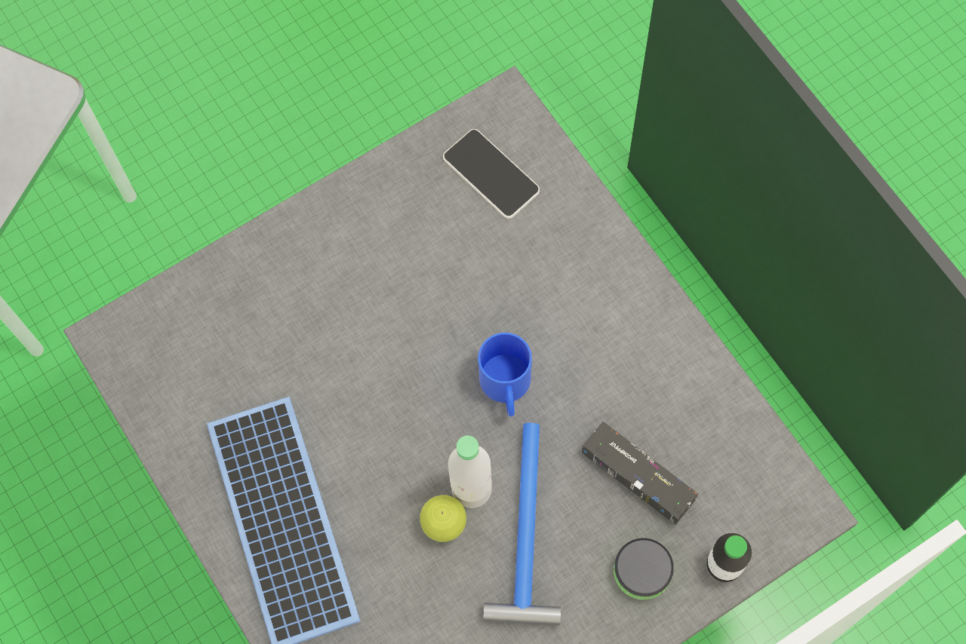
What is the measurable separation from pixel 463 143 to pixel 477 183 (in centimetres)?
7.4

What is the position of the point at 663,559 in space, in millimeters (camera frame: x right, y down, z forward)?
(260, 341, 2271)

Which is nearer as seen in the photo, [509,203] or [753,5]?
[509,203]

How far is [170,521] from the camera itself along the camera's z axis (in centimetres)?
309.2

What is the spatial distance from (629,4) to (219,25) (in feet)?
2.964

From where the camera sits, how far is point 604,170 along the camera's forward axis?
3338 mm

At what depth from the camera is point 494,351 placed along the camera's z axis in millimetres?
2393

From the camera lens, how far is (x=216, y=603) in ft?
9.956

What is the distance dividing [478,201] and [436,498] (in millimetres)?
503

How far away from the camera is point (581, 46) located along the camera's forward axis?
3443 mm

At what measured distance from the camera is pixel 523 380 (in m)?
2.326

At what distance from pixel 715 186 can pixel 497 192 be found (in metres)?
0.604

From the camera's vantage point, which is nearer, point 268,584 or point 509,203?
point 268,584

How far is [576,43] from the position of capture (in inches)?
135.66

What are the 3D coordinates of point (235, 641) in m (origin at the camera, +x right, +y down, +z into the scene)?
(-0.471, 0.609, 3.009)

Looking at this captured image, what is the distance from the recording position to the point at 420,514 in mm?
2294

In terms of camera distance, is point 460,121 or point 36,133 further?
point 36,133
